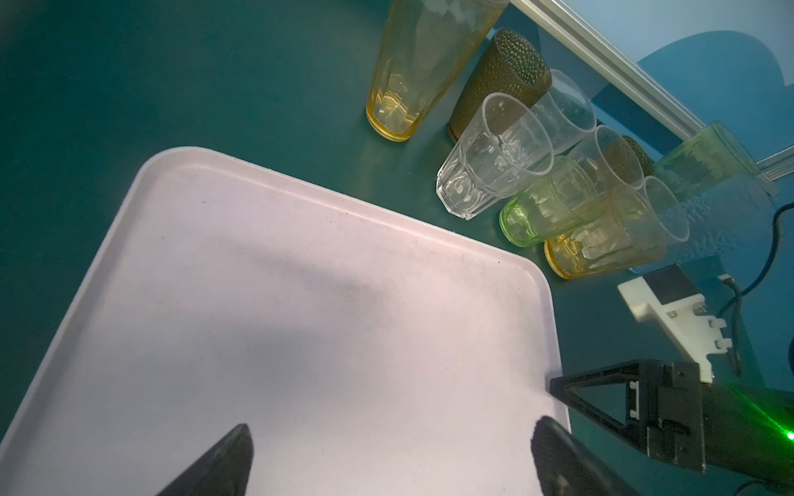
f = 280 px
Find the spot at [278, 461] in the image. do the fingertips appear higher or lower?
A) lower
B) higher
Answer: B
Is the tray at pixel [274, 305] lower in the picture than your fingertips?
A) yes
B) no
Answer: B
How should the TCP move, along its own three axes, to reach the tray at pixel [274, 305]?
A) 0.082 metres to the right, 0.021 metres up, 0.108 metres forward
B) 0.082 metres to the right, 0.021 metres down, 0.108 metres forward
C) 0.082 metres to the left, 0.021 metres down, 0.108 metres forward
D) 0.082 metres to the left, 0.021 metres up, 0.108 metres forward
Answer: C
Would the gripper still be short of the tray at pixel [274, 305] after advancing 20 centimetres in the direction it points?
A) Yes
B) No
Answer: B
